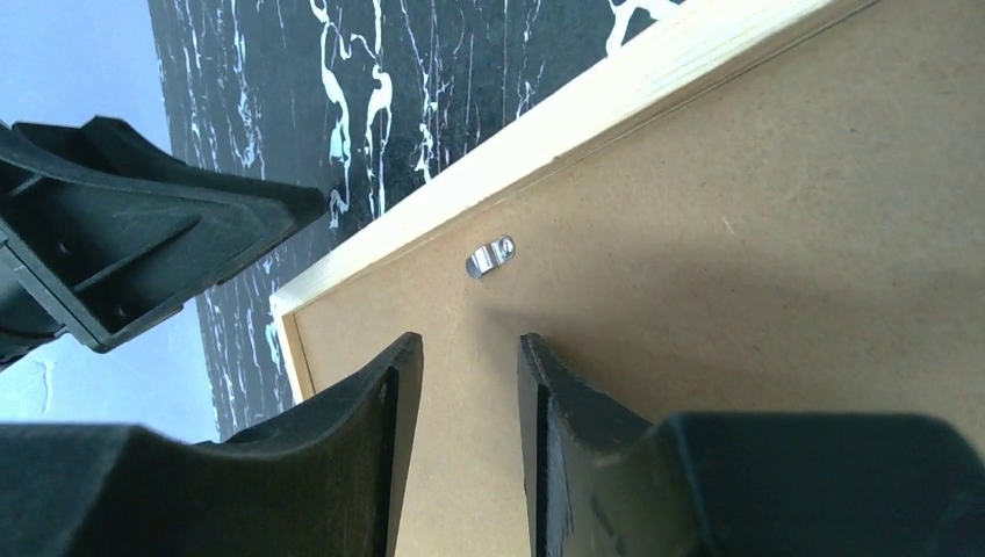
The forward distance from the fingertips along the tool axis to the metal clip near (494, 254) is 3 cm.
